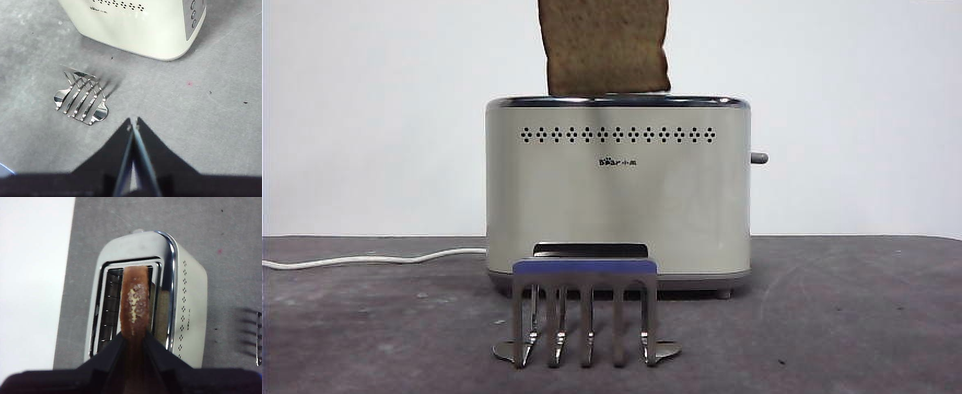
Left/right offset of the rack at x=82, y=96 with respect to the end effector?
Left: 9.3 centimeters.

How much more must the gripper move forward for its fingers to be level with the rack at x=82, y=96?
31.3 centimeters.

